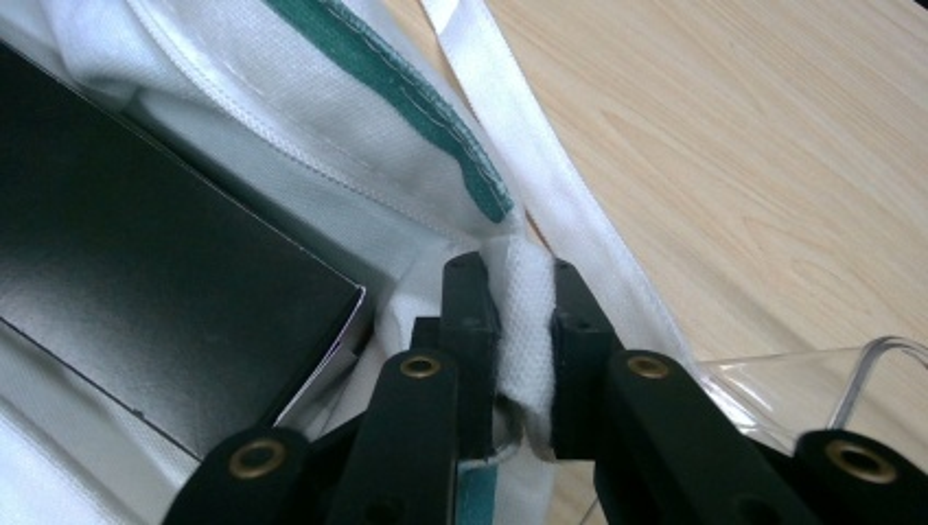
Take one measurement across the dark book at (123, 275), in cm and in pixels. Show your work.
Real size ≈ 4.7 cm
Endpoints: (62, 362), (195, 173)
Apparent size = √((195 - 62)² + (362 - 173)²) = 231 px
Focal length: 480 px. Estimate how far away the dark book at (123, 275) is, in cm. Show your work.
Distance from the camera = focal length × real size / apparent size = 480 × 4.7 / 231 = 9.8 cm
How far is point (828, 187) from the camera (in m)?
0.21
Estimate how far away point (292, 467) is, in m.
0.06
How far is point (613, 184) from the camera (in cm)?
19.5
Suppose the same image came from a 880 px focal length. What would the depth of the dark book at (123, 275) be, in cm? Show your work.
Distance from the camera = focal length × real size / apparent size = 880 × 4.7 / 231 = 17.9 cm
